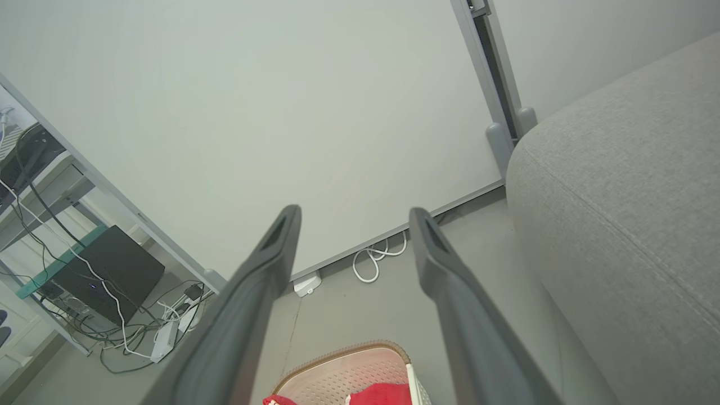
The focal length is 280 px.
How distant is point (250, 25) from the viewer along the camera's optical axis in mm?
562

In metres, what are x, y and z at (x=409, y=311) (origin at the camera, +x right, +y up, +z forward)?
(0.128, -0.276, 0.681)

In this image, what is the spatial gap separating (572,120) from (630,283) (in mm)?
227

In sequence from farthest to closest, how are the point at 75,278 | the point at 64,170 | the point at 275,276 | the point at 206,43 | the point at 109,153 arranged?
the point at 75,278 → the point at 64,170 → the point at 109,153 → the point at 206,43 → the point at 275,276

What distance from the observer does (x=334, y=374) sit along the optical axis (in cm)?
52.3

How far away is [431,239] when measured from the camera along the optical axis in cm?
8.9

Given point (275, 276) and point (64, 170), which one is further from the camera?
point (64, 170)

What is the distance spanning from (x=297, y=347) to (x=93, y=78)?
85.0 cm

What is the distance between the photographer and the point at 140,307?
5.243 ft

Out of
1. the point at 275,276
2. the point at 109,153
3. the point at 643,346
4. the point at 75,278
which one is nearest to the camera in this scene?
the point at 275,276

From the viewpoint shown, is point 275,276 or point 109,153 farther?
point 109,153

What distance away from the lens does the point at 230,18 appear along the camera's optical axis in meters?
0.555

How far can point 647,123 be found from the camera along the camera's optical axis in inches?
10.27

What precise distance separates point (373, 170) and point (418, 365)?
46.4 cm

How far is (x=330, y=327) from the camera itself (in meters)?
0.776

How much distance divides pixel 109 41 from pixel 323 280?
84.7 centimetres

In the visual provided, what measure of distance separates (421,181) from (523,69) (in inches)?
13.71

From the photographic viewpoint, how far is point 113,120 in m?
0.661

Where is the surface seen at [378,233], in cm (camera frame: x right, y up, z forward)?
(6.3, -10.1, 84.5)

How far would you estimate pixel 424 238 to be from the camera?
0.290 feet

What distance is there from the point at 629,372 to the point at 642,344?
4.9 cm

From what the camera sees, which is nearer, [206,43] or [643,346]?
[643,346]

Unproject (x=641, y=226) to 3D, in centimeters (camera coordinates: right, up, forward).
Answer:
(22.8, -2.1, 21.0)
